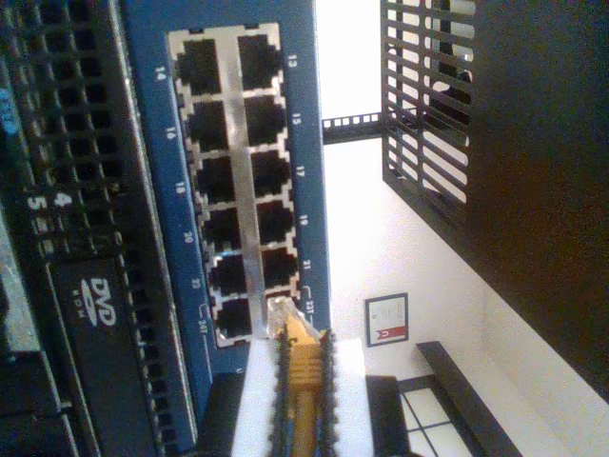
From where the picture was taken, point x=524, y=163 is about 33.1cm away.
Measured from the camera, the blue network switch located at x=243, y=182 is 14.6cm away.
The straight-line distance between the blue network switch located at x=243, y=182 and point x=79, y=367 is 6.1cm.
Comparing point x=289, y=69 with point x=319, y=263, the object at greater depth is point x=319, y=263.
Between point x=367, y=35 and point x=79, y=367, the object deeper in the scene is point x=367, y=35.
The photo places point x=239, y=258 at a depth of 15.5cm.
From the viewpoint of this photo, point x=206, y=336 is 16.1cm away.
